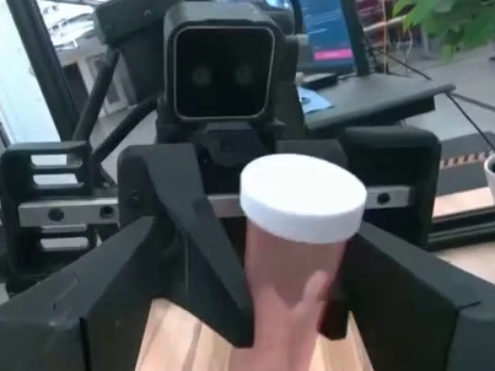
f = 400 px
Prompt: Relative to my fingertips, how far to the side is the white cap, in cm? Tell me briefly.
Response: From here, 1.0 cm to the right.

